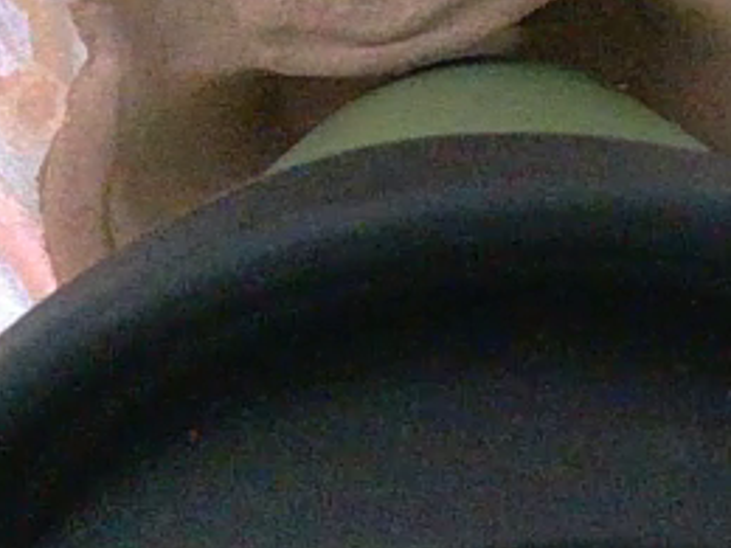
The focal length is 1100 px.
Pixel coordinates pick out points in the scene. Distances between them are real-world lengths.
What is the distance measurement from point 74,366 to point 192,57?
8.4 centimetres

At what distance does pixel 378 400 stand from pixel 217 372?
0.012 meters

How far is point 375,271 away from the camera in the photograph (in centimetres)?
6.7

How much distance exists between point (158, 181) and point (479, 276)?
9.0cm

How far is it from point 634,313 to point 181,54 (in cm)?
9.4

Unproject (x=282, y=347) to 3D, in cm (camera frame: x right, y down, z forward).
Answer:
(-0.5, 0.5, 7.1)

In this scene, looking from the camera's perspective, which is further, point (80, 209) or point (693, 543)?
point (80, 209)

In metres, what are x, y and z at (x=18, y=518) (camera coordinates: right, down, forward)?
(-0.023, 0.016, 0.077)

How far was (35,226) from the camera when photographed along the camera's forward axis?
0.612 feet

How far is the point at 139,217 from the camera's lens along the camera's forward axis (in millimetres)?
151

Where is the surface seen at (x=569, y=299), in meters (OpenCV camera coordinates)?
(0.013, 0.002, 0.069)

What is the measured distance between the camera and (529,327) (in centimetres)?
6.8

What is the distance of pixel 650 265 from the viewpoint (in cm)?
6.6

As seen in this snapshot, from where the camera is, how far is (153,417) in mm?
73

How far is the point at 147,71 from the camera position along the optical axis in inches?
5.80

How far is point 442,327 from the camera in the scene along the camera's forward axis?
68 millimetres

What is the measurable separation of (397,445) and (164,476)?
1.6 cm

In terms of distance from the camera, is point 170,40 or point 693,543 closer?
point 693,543

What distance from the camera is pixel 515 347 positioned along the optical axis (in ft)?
0.218
